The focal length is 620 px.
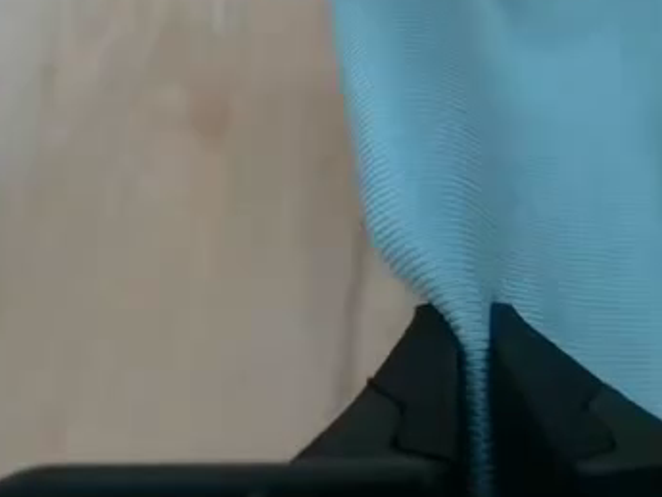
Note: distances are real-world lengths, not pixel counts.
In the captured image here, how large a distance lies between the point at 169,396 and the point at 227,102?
0.300 ft

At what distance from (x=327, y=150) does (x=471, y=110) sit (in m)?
0.071

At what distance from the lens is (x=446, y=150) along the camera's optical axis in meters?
0.115

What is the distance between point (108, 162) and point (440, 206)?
0.441 ft

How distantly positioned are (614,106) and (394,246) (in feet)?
0.324

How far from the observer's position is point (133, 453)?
0.571 feet

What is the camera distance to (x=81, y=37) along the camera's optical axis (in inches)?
8.92

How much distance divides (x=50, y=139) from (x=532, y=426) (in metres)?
0.194

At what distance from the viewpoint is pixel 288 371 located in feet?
0.560

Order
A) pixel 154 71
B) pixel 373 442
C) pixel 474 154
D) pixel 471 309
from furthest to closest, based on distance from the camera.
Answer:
1. pixel 154 71
2. pixel 474 154
3. pixel 471 309
4. pixel 373 442

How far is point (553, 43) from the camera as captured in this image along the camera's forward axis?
0.573ft

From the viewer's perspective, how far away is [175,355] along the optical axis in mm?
180

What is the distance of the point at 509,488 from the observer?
0.079m

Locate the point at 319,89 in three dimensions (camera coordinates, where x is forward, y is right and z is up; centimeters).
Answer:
(19.7, -0.3, 5.0)

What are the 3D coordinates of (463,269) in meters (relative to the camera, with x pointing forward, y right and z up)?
(0.102, 0.022, -0.004)

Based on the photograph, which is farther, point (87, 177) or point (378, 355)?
point (87, 177)

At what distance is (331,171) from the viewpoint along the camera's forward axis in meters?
0.187

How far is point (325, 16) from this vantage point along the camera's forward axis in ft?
0.674

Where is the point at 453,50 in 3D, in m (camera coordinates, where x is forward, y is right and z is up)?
(0.129, 0.026, 0.042)

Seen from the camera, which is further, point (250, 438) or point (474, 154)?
point (250, 438)

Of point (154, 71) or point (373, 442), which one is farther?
point (154, 71)

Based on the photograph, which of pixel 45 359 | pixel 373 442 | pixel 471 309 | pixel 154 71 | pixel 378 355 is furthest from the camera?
pixel 154 71

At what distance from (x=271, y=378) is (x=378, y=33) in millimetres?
95
